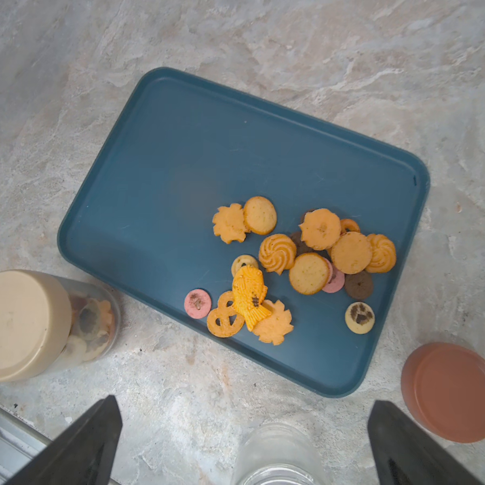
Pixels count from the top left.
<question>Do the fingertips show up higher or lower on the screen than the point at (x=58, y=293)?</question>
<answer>lower</answer>
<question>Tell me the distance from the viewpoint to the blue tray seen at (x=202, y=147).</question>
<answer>roughly 0.35 m</answer>
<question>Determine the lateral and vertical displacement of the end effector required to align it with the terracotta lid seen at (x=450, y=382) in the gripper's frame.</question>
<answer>right: 0.20 m, down: 0.13 m</answer>
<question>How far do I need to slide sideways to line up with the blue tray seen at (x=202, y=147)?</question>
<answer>left: 0.05 m</answer>
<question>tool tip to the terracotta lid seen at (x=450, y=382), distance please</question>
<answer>roughly 0.27 m</answer>
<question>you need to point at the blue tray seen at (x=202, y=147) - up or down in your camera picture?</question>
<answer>up</answer>
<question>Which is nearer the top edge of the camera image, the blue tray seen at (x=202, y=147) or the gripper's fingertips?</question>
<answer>the blue tray seen at (x=202, y=147)</answer>
